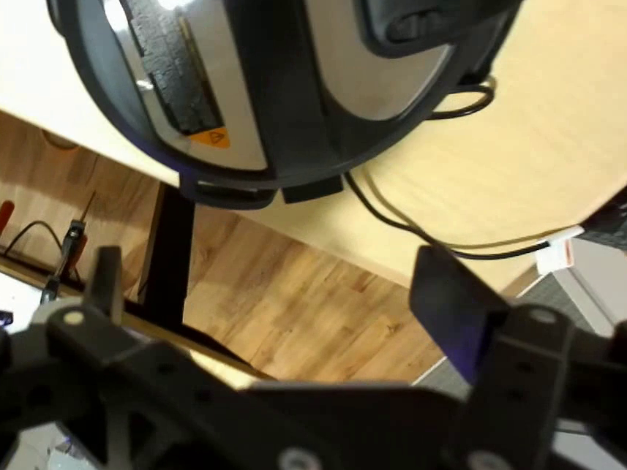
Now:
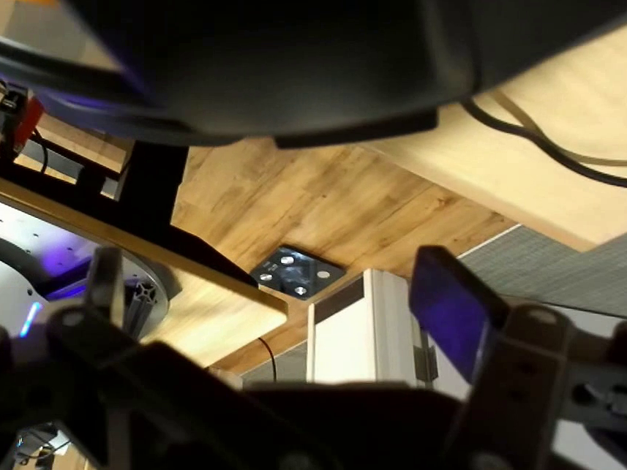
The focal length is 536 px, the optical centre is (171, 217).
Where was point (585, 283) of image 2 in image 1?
hidden
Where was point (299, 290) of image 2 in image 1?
hidden
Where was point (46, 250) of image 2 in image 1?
hidden
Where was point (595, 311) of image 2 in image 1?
hidden
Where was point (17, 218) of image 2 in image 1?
hidden
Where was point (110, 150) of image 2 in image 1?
hidden
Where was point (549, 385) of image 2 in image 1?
on the gripper
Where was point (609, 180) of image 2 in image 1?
[468, 258]
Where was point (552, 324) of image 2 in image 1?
on the gripper
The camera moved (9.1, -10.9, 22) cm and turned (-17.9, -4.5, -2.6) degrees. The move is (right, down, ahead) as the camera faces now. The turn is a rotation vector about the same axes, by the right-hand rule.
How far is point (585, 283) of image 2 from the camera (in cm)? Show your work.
Same point in image 1: hidden, so can't triangulate
Depth ~ 179.7 cm
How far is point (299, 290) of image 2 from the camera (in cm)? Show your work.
Same point in image 1: hidden, so can't triangulate
Depth ~ 215.8 cm
